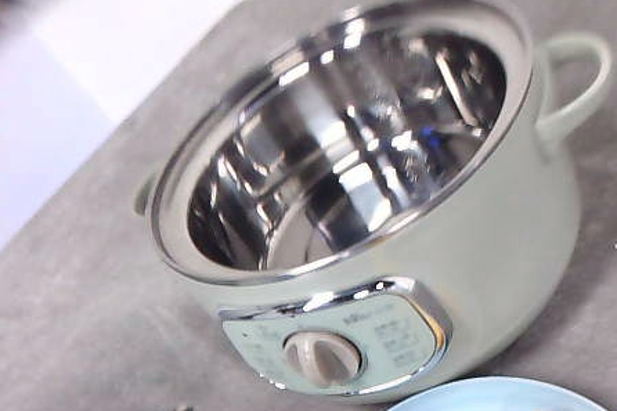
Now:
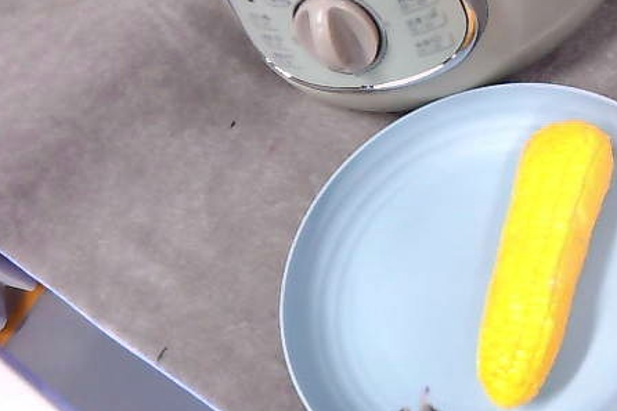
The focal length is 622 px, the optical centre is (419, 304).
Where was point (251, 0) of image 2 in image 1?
[245, 335]
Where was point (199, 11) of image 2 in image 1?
[193, 312]
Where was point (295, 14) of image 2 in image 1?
[284, 345]
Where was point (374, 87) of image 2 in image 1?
[357, 393]
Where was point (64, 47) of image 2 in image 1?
[65, 350]
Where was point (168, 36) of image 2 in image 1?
[164, 337]
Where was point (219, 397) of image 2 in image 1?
out of view
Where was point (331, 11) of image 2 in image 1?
[316, 343]
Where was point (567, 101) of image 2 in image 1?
[532, 392]
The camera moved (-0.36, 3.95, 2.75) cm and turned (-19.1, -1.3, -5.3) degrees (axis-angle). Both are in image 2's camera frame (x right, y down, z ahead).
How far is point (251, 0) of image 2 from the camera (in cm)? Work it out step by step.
Match in image 1: (245, 335)
Lens distortion: small
With the camera's turn undone = (245, 335) rotated by (19.1, 1.3, 5.3) degrees = (261, 107)
Disparity in y = 107 − 0 = 107 px
Pixels from centre = 107 − 304 = -197 px
Depth = (focal length × move down − pixels from centre × move ahead) / disparity = (622 × 3.95 − (-197) × 2.75) / 107 = (2456.9 − (-541.75)) / 107 = 2998.65 / 107 = 28.0 cm
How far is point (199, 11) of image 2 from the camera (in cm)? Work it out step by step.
Match in image 1: (193, 312)
Lens distortion: small
With the camera's turn undone = (193, 312) rotated by (19.1, 1.3, 5.3) degrees = (206, 77)
Disparity in y = 77 − 11 = 66 px
Pixels from centre = 77 − 304 = -227 px
Depth = (focal length × move down − pixels from centre × move ahead) / disparity = (622 × 3.95 − (-227) × 2.75) / 66 = (2456.9 − (-624.25)) / 66 = 3081.15 / 66 = 46.7 cm
